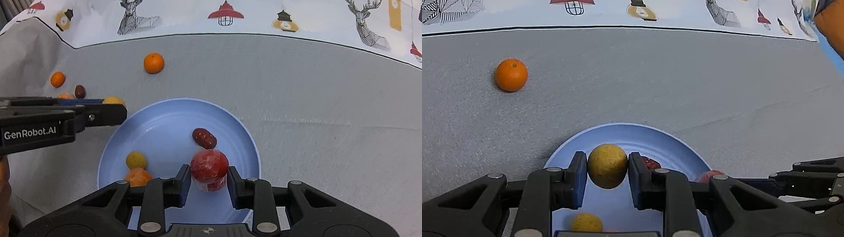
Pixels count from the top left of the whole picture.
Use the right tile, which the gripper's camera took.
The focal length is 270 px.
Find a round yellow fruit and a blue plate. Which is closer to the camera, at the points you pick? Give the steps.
Round yellow fruit: pixel (608, 165), depth ≈ 13.9 cm
Blue plate: pixel (675, 143), depth ≈ 29.2 cm
Comparison: 13.9 < 29.2
Closer to the camera: round yellow fruit
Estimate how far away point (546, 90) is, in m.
0.319
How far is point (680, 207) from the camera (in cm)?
7.6
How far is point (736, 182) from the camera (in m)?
0.090
